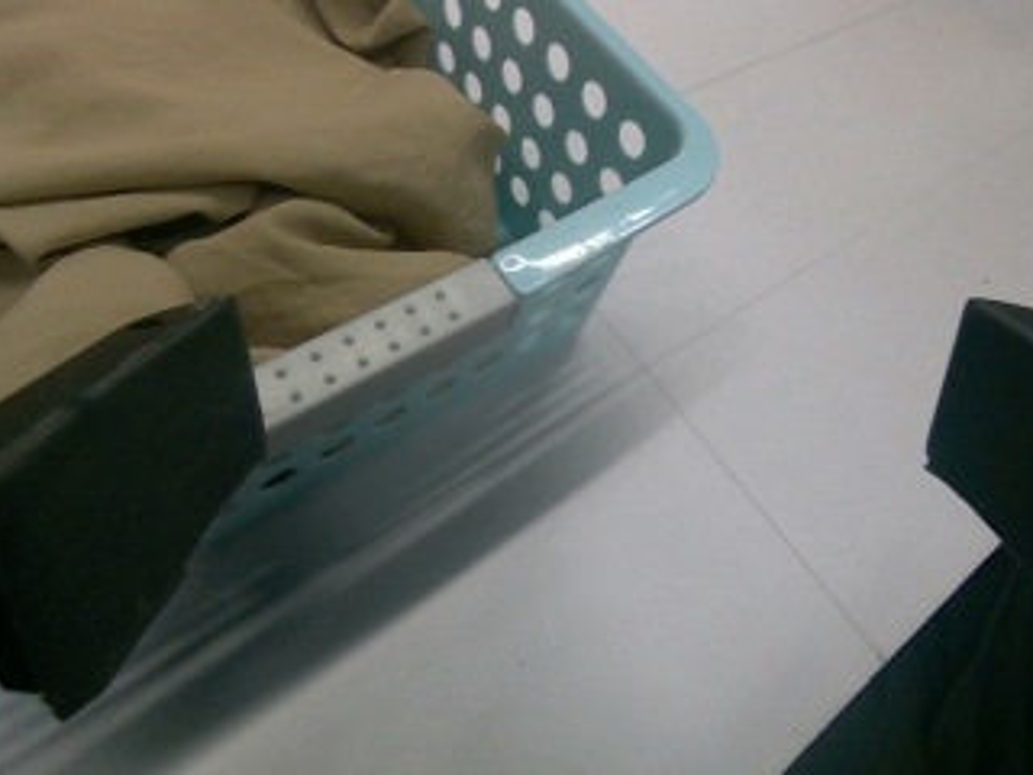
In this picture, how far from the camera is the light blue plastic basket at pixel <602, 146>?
18.0 cm
